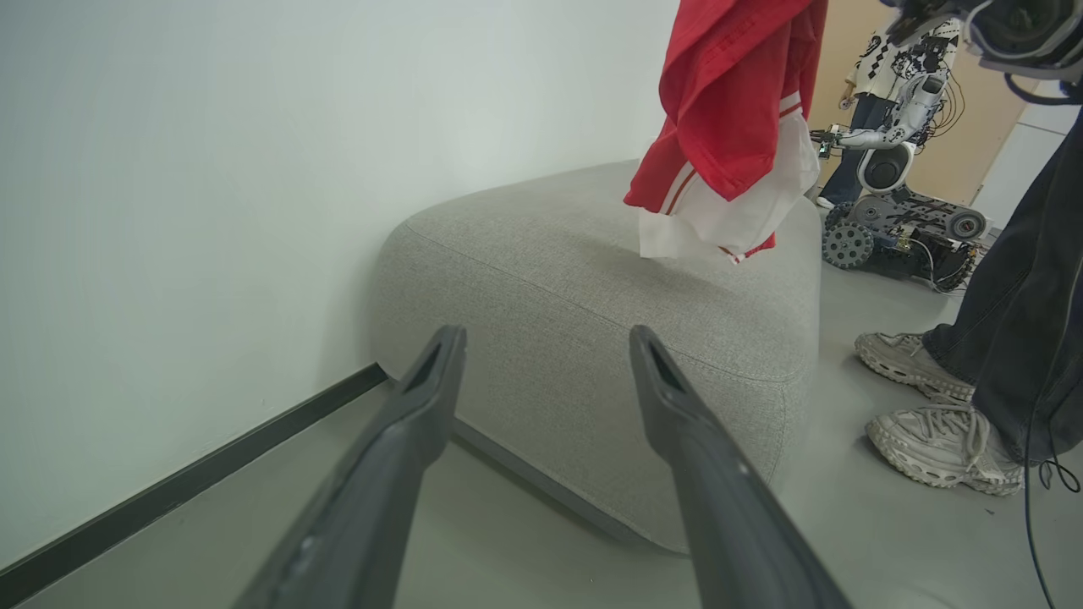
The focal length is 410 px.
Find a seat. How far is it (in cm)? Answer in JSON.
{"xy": [575, 280], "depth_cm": 43.7}
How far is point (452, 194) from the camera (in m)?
0.665
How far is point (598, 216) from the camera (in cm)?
55.2
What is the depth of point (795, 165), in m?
0.315
